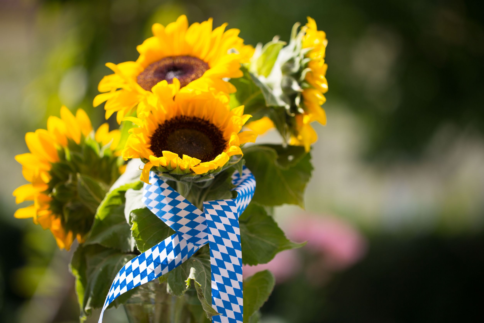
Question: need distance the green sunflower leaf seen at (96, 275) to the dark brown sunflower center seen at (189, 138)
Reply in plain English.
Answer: Somewhere around 145 mm.

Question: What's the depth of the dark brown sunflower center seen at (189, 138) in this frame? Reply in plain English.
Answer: The dark brown sunflower center seen at (189, 138) sits about 461 mm away.

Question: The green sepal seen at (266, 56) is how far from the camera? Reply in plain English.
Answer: Looks like 529 mm.

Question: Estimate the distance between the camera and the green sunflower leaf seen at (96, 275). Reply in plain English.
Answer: 492 mm from the camera.

